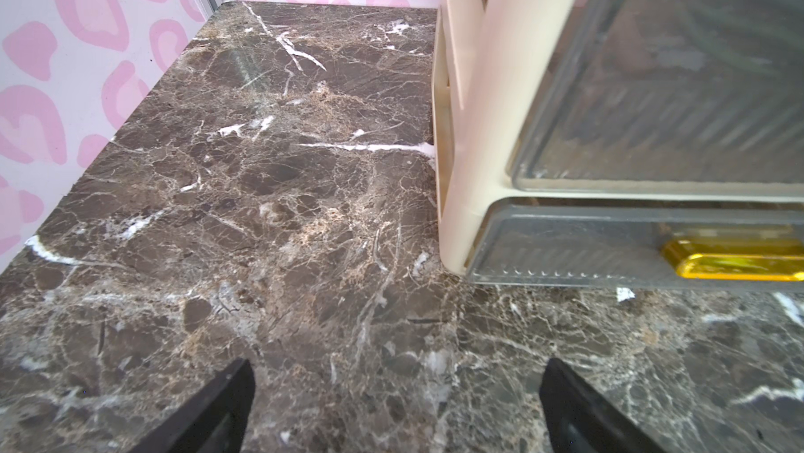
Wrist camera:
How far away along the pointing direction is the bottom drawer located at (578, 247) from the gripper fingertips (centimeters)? 3.9 centimeters
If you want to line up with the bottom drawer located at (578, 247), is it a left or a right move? right
